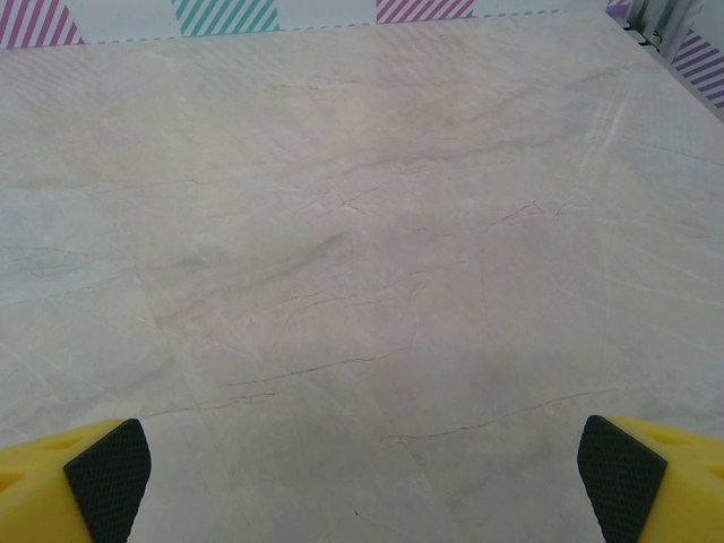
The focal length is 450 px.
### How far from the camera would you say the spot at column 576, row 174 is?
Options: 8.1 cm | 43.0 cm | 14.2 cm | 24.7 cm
24.7 cm

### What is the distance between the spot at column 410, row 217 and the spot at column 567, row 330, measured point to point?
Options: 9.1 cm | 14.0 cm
9.1 cm

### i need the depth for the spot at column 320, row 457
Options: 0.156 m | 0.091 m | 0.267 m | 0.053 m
0.156 m

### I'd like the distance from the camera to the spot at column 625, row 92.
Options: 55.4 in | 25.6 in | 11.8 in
11.8 in

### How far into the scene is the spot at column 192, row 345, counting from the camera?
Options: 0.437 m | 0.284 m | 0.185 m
0.185 m

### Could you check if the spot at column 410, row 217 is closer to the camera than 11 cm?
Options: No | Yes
No

